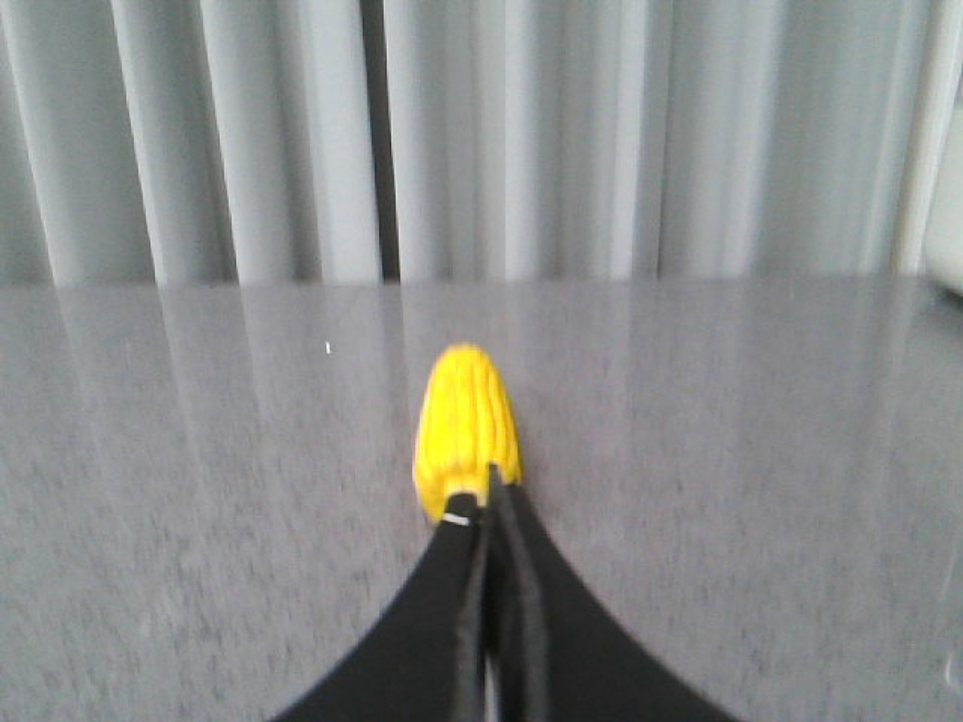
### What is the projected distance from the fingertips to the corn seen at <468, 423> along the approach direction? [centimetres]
21.9 centimeters

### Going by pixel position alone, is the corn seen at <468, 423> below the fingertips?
no

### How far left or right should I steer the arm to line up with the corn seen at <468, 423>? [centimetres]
0.9 centimeters to the left

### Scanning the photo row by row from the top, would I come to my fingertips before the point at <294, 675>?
yes

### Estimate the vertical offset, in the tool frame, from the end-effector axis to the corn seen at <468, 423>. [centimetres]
8.9 centimeters down

